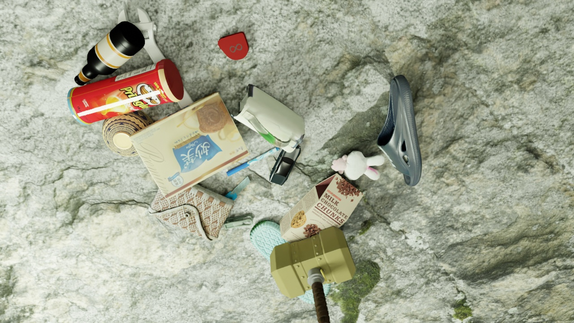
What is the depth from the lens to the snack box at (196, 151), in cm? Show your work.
Edges: (146, 167), (233, 120)
True size across the view ~ 21.3 cm
Size in pixels = sqrt((233 - 146)**2 + (167 - 120)**2) = 99 px
Focal length ~ 410 px
Depth = focal length * true size / size in pixels = 410 * 21.3 / 99 = 88.2 cm
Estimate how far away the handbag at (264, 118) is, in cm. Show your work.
Edges: (241, 100), (302, 141)
True size across the view ~ 15.1 cm
Size in pixels = sqrt((302 - 241)**2 + (141 - 100)**2) = 73 px
Depth = focal length * true size / size in pixels = 410 * 15.1 / 73 = 84.8 cm
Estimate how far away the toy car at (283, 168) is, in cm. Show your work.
Edges: (298, 146), (278, 184)
True size across the view ~ 10.4 cm
Size in pixels = sqrt((298 - 278)**2 + (184 - 146)**2) = 43 px
Depth = focal length * true size / size in pixels = 410 * 10.4 / 43 = 99.2 cm
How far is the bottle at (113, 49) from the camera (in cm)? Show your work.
Edges: (77, 84), (138, 28)
True size across the view ~ 16.6 cm
Size in pixels = sqrt((138 - 77)**2 + (84 - 28)**2) = 83 px
Depth = focal length * true size / size in pixels = 410 * 16.6 / 83 = 82.0 cm
